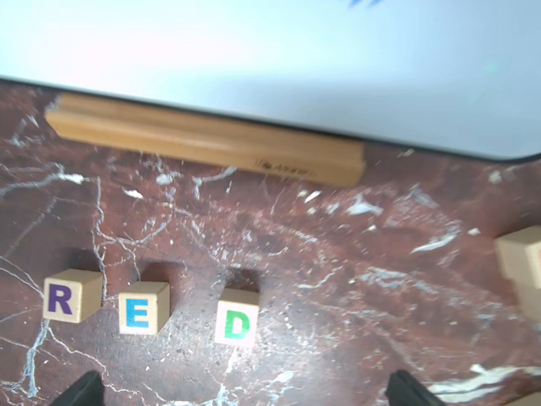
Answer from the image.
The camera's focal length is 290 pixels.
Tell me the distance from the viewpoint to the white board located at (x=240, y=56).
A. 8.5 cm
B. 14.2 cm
B.
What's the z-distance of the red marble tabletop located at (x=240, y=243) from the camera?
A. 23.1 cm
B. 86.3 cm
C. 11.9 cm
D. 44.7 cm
A.
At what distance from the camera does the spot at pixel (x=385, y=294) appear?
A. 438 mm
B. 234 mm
B.
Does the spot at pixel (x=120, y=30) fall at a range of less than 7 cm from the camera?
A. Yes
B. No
B.
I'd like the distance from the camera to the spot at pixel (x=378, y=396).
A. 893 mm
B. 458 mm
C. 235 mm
C.
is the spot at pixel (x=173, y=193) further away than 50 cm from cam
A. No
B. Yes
A.
